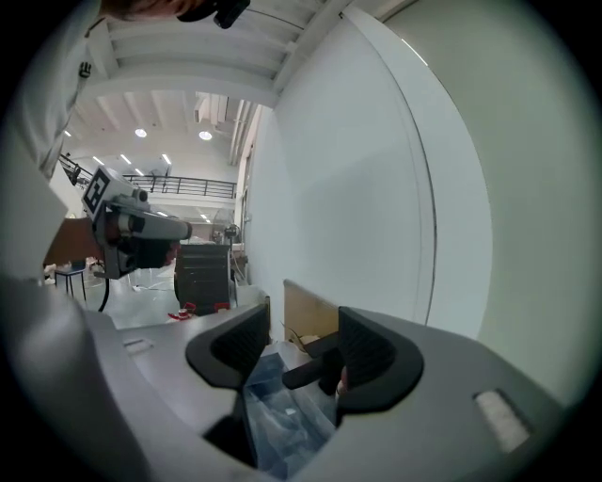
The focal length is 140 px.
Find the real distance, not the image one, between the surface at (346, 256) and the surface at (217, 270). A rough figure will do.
123 centimetres.
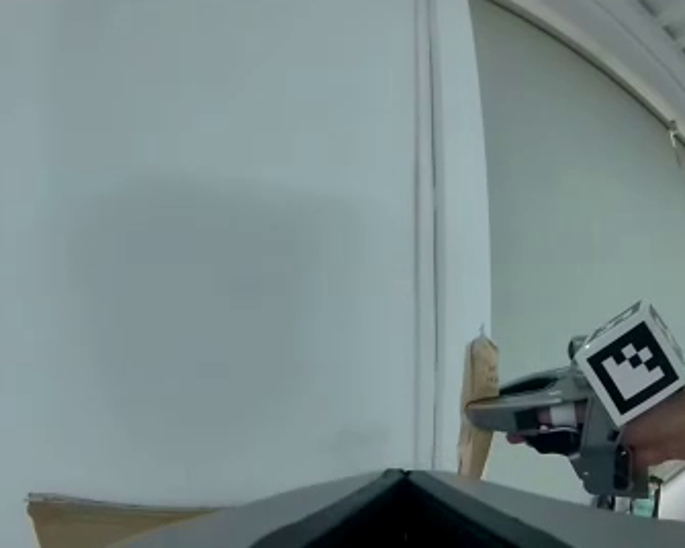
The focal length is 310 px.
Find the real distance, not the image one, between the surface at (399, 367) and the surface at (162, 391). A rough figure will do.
33 centimetres.
